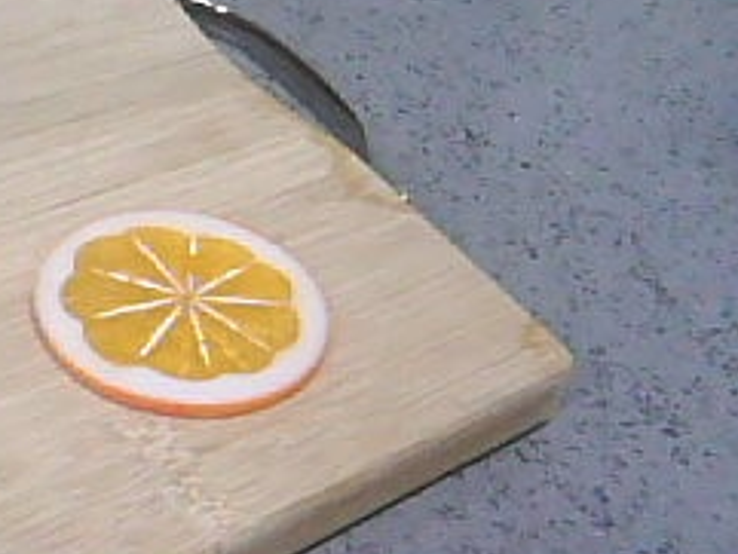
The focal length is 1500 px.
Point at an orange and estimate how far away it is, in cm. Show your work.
Pixel: (176, 313)
Edges: (35, 313), (326, 313)
Apparent size = 326 - 35 = 291 px
Real size ≈ 5.8 cm
Depth = focal length · real size / apparent size = 1500 · 5.8 / 291 = 29.9 cm
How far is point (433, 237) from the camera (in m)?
0.34
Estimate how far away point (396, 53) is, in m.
0.42
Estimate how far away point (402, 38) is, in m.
0.43
